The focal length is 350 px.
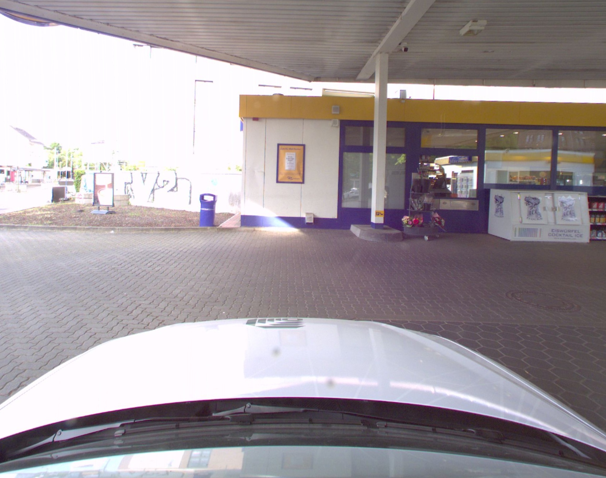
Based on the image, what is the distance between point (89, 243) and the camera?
7.83 m

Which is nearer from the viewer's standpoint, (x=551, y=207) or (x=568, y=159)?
(x=551, y=207)

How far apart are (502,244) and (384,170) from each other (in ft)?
9.91

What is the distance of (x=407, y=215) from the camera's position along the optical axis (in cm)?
920

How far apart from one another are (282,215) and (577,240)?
23.3ft

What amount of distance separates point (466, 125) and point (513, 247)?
3.38 meters

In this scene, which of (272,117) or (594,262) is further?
(272,117)

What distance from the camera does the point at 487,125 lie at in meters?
9.36

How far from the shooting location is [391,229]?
340 inches

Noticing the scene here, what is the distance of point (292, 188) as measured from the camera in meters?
9.28

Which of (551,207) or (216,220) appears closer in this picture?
(551,207)

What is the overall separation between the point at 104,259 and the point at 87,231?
379cm

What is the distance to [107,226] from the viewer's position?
30.9 ft

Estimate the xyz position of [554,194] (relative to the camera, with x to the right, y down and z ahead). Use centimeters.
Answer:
(596, -110, 887)

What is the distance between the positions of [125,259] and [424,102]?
8091 mm

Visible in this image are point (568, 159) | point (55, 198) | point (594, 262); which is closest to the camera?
point (594, 262)

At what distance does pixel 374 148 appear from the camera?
852 centimetres

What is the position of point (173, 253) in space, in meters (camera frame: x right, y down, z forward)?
(-2.62, 0.28, 6.86)

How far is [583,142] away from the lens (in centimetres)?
1245

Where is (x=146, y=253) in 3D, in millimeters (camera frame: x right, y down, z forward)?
(-3138, 284, 6742)

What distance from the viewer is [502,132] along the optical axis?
34.6 ft

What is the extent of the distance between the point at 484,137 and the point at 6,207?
76.7 feet

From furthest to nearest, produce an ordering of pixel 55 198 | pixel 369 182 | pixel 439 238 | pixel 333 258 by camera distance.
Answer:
pixel 55 198 > pixel 369 182 > pixel 439 238 > pixel 333 258
